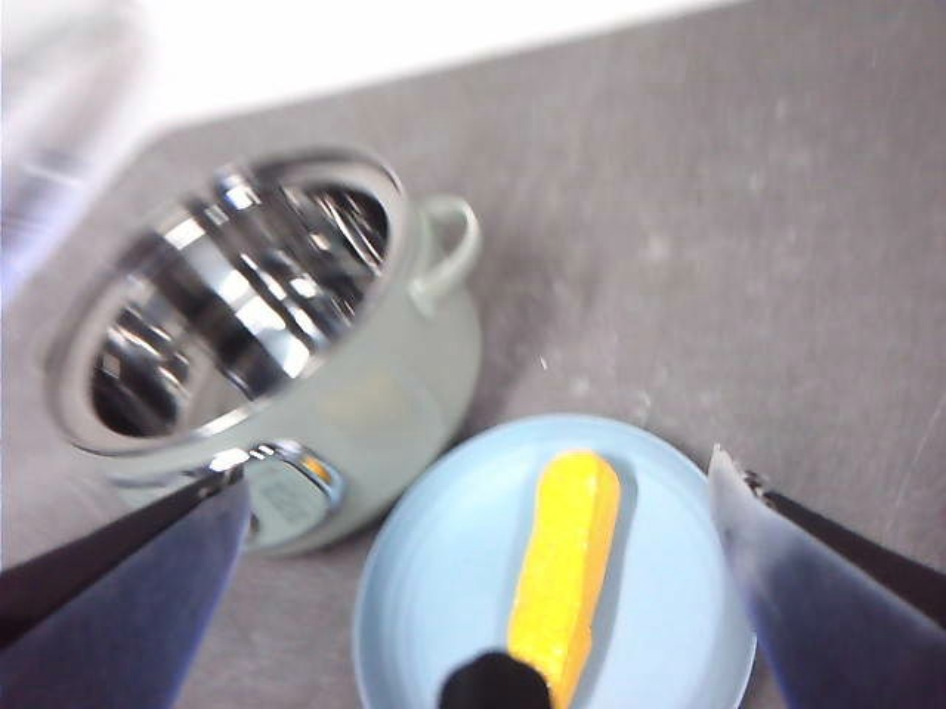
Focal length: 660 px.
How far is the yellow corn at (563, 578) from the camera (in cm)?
31.0
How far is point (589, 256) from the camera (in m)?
0.505
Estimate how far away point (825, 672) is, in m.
0.091
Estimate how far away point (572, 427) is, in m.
0.382
